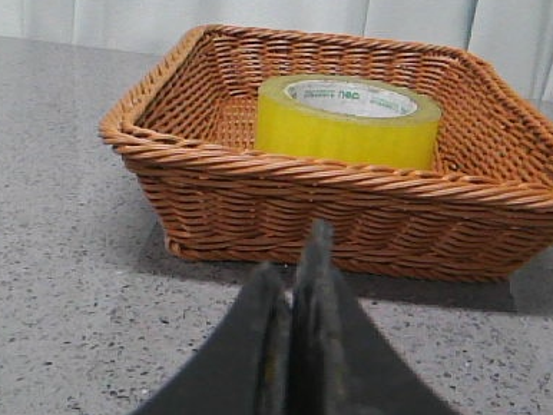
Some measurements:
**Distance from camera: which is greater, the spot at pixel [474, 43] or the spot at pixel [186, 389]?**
The spot at pixel [474, 43]

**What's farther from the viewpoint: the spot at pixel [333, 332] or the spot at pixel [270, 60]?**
The spot at pixel [270, 60]

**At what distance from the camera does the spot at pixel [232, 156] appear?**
29.8 centimeters

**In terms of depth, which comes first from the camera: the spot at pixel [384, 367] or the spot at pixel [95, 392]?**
The spot at pixel [384, 367]

